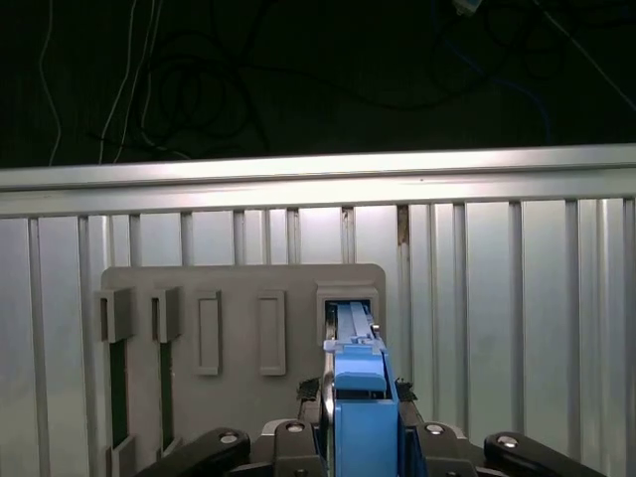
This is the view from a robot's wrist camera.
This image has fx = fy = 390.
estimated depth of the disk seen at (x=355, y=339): 6.6in
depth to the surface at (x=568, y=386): 11.0in
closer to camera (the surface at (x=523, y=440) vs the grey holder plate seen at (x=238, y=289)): the surface at (x=523, y=440)
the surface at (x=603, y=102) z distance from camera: 42.0in
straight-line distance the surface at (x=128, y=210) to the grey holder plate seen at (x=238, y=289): 4.0in
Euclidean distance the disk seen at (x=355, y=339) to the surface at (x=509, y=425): 7.5in
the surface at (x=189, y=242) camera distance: 11.5in
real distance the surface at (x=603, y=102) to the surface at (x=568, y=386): 43.6in
